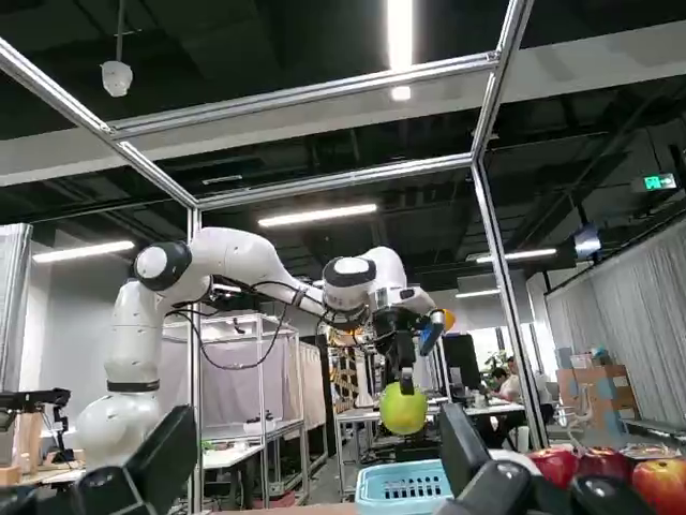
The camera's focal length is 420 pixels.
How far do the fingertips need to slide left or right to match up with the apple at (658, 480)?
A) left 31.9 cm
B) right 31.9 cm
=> B
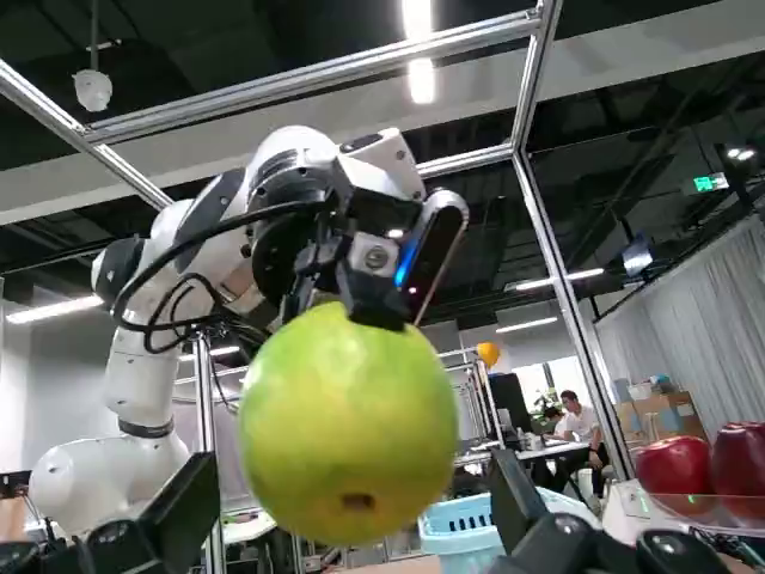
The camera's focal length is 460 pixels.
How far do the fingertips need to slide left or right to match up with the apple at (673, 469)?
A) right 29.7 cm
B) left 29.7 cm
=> A
